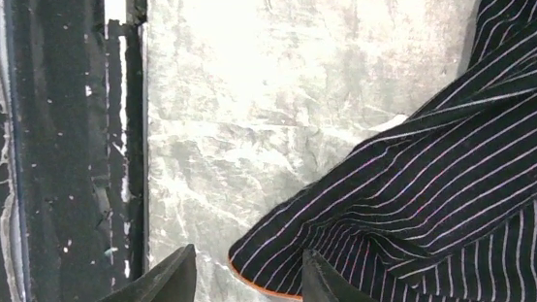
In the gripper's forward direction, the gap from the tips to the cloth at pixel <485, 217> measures 0.7 centimeters.
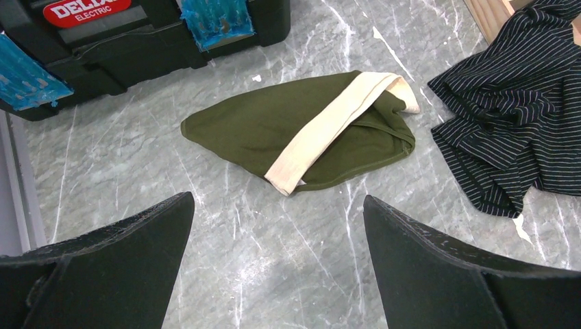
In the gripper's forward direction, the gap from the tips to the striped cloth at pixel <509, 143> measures 13.4 centimeters.
